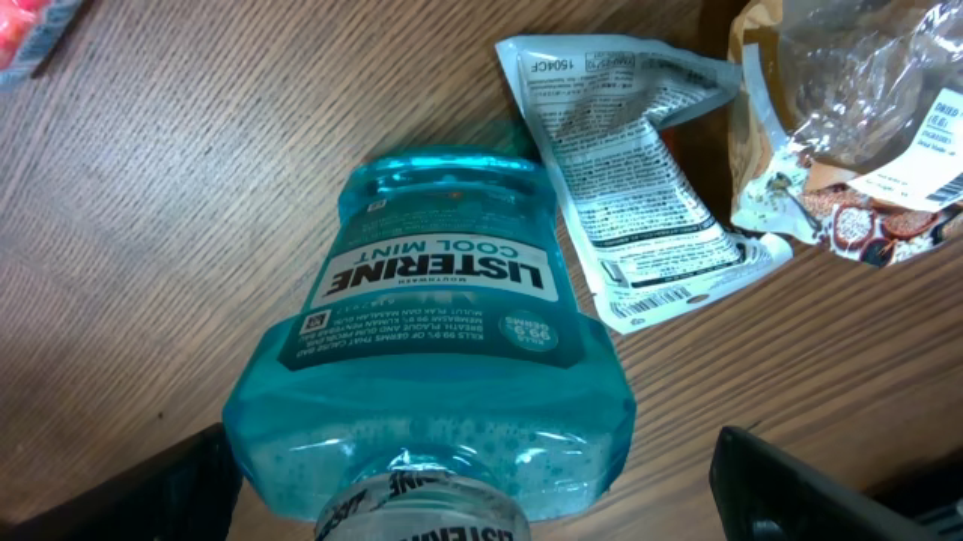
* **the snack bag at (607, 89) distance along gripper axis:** 0.10 m
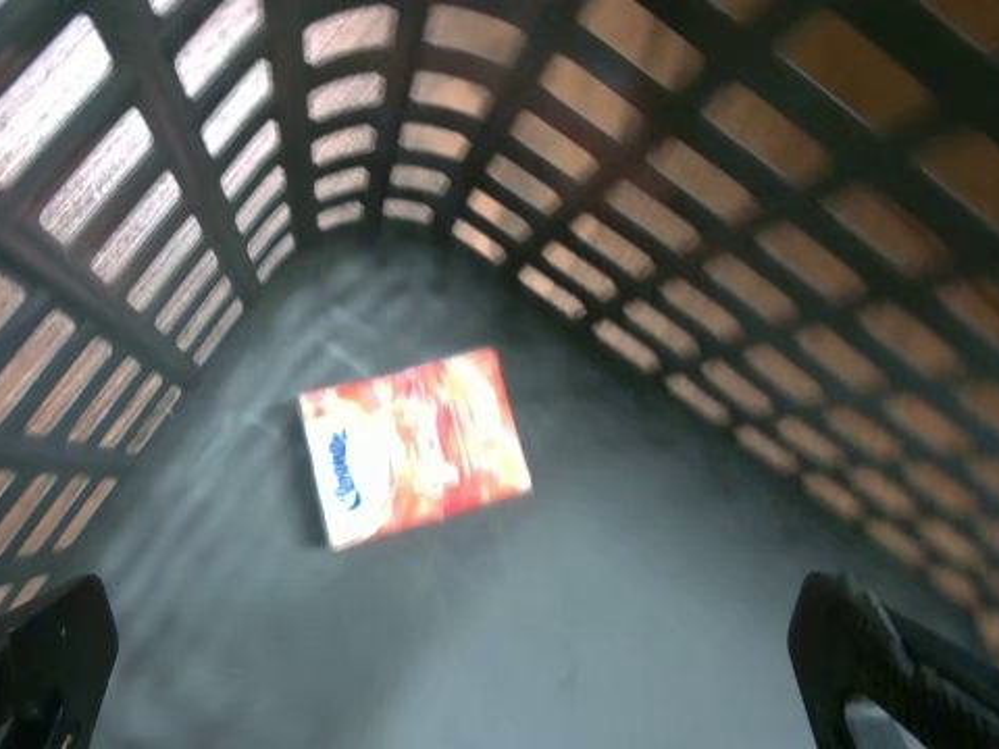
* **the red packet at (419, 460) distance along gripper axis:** 0.13 m
